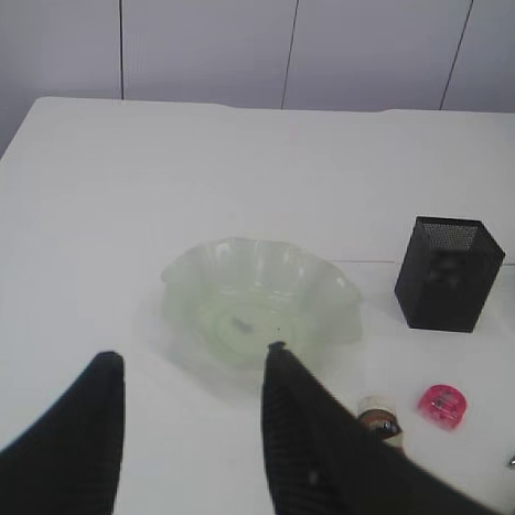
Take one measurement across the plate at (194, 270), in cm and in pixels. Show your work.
Actual size ≈ 20.8 cm
Edge pixels: (163, 312), (359, 300)
Apparent size = √((359 - 163)² + (312 - 300)²) = 196 px
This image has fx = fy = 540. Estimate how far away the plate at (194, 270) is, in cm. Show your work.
Depth = focal length · actual size / apparent size = 540 · 20.8 / 196 = 57.3 cm
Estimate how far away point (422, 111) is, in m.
1.20
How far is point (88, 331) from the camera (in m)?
0.59
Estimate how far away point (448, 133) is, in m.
1.10
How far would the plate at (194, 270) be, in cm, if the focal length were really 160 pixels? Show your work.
Depth = focal length · actual size / apparent size = 160 · 20.8 / 196 = 17.0 cm
